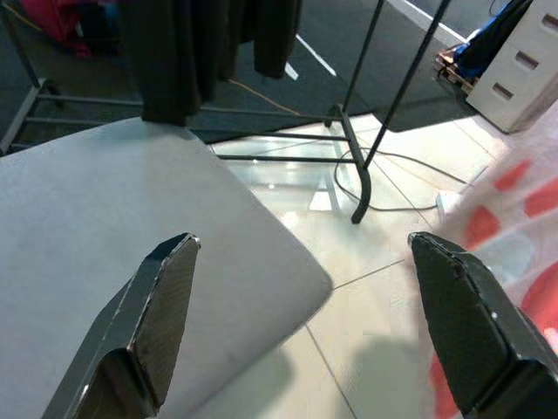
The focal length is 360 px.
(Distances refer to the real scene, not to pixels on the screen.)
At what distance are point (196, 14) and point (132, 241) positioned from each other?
365 millimetres

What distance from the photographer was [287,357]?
0.822 m

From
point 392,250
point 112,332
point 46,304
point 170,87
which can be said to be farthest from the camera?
point 392,250

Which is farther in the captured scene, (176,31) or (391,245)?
(391,245)

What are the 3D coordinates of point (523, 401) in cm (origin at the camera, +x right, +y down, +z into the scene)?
(4.5, 3.6, 6.7)

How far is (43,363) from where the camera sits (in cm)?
42.9

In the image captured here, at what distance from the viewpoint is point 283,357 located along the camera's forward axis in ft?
2.694

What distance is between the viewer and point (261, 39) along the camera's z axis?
750mm

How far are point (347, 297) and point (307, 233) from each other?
216 mm

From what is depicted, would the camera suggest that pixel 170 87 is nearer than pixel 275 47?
Yes

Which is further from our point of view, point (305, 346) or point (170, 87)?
point (305, 346)

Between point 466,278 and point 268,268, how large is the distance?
480mm

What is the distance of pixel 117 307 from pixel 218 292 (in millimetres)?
449

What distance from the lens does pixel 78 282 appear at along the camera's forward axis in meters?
0.496

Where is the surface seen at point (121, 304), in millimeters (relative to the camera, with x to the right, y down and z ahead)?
(-32, 19, 71)

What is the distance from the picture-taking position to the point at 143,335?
0.073m

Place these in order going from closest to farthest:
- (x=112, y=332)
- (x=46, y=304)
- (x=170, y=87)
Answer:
(x=112, y=332)
(x=46, y=304)
(x=170, y=87)

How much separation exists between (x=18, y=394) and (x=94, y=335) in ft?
1.527

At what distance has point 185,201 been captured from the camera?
1.987 ft

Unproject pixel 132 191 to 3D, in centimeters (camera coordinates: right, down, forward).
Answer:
(-25.4, -2.9, 60.4)

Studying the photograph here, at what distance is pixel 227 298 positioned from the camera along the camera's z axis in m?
0.503

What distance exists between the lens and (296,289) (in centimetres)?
54.9

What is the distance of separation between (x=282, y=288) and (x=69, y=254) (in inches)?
12.52
